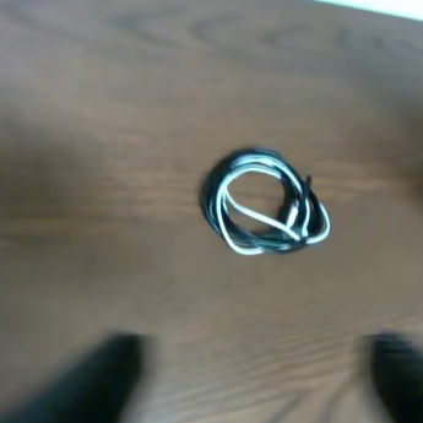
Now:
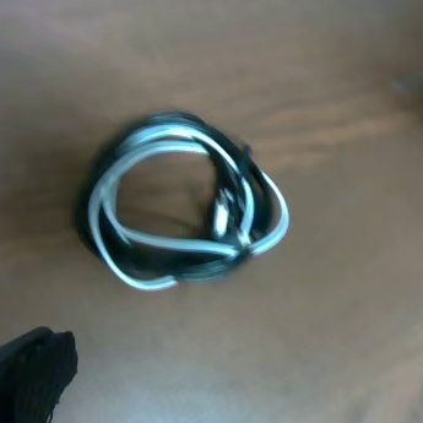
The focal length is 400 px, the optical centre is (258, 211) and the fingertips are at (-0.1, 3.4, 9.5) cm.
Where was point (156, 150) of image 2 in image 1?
[252, 169]
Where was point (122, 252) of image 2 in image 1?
[230, 226]
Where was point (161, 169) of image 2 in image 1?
[253, 182]
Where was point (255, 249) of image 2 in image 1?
[309, 241]
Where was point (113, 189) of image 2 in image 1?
[228, 186]
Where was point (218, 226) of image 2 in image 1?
[290, 219]
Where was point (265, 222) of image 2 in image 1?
[315, 228]
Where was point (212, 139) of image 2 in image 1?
[286, 168]
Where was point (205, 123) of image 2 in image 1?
[282, 158]
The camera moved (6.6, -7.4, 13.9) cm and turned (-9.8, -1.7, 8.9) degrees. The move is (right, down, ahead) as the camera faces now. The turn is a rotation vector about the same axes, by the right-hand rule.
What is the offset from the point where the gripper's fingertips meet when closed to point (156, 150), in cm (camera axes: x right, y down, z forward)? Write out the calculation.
Match in image 1: (252, 169)
Lens distortion: small
Without the rotation = (252, 169) rotated by (9.8, 1.7, -8.9) degrees = (252, 99)
Parallax in x = 252 - 156 = 96 px
Pixels from centre = 252 - 258 = -6 px
Depth = (focal length * move right - pixels from centre * move ahead) / parallax = (400 * 6.6 - (-6) * 13.9) / 96 = (2640 - (-83.4)) / 96 = 2723.4 / 96 = 28.4 cm
Right of the camera = (x - centre x) * depth / focal length = (156 - 258) * 28.4 / 400 = -7.2 cm
Down from the camera = (y - centre y) * depth / focal length = (150 - 211) * 28.4 / 400 = -4.3 cm
Offset = (right, down, depth) - fingertips = (-7.2, -4.3, 28.4) - (-0.1, 3.4, 9.5) = (-7.1, -7.7, 18.9) cm
Between the fingers? no
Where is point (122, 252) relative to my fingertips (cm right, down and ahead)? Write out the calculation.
Match in image 1: (230, 226)
Lens distortion: small
Without the rotation = (230, 226) rotated by (9.8, 1.7, -8.9) degrees = (239, 161)
Parallax in x = 239 - 122 = 117 px
Pixels from centre = 239 - 258 = -19 px
Depth = (focal length * move right - pixels from centre * move ahead) / parallax = (400 * 6.6 - (-19) * 13.9) / 117 = (2640 - (-264.1)) / 117 = 2904.1 / 117 = 24.8 cm
Right of the camera = (x - centre x) * depth / focal length = (122 - 258) * 24.8 / 400 = -8.4 cm
Down from the camera = (y - centre y) * depth / focal length = (252 - 211) * 24.8 / 400 = 2.5 cm
Offset = (right, down, depth) - fingertips = (-8.4, 2.5, 24.8) - (-0.1, 3.4, 9.5) = (-8.3, -0.9, 15.3) cm
Between the fingers? no
